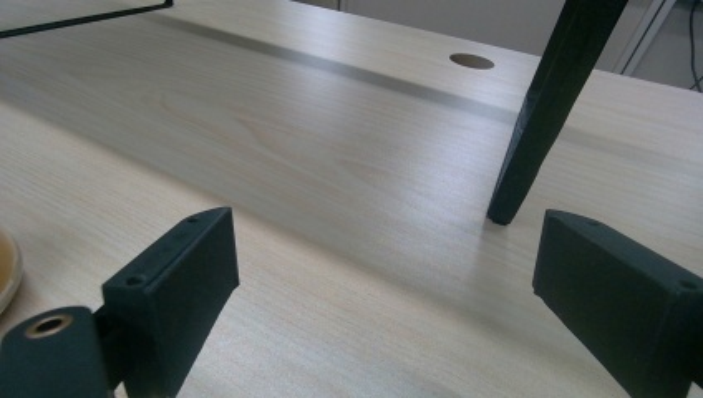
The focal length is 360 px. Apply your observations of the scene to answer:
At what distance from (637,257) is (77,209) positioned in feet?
0.915

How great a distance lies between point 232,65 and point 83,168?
218 mm

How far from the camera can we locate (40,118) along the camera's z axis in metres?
0.301

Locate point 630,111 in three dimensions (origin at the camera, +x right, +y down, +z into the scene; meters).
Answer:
(0.334, -0.105, 0.425)

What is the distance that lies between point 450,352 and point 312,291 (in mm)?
77

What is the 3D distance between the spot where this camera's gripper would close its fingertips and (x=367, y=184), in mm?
162

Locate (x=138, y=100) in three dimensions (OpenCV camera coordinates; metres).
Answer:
(-0.202, -0.095, 0.340)

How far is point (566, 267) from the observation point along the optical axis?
0.291ft

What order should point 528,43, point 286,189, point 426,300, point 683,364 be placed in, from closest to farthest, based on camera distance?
1. point 683,364
2. point 426,300
3. point 286,189
4. point 528,43

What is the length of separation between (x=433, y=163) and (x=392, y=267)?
122 millimetres

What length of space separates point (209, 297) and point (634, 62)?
1791mm

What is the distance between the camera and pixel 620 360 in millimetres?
75

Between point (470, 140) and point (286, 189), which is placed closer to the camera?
point (286, 189)

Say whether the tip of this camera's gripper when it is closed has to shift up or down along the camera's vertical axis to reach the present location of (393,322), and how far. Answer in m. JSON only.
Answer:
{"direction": "down", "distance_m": 0.055}

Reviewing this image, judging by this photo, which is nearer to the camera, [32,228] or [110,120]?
[32,228]

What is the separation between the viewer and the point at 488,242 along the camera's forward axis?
237 mm

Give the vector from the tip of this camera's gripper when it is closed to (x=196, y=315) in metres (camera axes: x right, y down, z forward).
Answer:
(-0.040, 0.015, -0.039)

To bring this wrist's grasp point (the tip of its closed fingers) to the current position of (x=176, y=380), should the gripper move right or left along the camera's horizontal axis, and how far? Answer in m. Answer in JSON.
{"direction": "left", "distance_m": 0.042}

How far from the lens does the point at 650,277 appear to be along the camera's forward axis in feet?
0.220

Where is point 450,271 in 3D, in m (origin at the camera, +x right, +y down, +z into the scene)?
(0.060, 0.043, 0.215)

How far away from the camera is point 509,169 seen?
216 millimetres

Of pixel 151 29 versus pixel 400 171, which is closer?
pixel 400 171

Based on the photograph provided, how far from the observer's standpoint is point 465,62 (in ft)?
1.651

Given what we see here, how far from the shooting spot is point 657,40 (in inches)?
51.61

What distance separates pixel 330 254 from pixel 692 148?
0.399m

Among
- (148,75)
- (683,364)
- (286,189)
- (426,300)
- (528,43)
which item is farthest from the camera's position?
(528,43)

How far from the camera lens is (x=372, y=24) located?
600 millimetres
